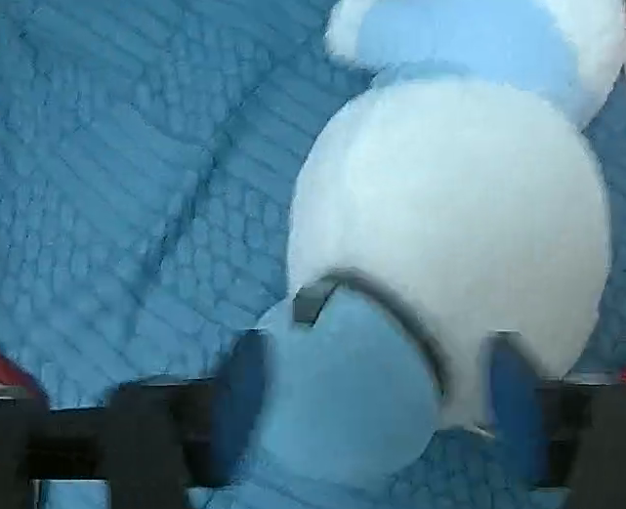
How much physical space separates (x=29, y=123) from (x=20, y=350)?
11.5 centimetres

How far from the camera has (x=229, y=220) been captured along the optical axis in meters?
0.338

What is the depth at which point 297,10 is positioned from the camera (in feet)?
1.187

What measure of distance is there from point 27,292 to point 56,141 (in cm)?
8.0

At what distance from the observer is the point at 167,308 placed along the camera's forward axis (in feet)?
1.035

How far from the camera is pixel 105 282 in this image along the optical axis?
0.317 meters

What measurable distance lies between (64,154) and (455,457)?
23.0cm

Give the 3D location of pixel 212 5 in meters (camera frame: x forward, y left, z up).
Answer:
(0.355, 0.053, 0.125)

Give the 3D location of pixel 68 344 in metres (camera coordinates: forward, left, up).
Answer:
(0.305, 0.107, -0.040)

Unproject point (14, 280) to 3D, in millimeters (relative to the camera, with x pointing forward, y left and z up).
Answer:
(313, 136, -13)

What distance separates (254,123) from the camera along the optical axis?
0.364 meters

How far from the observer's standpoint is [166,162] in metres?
0.348

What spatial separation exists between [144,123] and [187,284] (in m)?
0.089

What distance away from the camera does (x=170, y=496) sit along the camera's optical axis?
0.078m

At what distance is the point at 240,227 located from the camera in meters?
0.335

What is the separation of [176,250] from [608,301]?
20.4cm

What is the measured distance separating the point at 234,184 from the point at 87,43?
0.352 feet

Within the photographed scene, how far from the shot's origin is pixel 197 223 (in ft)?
1.110
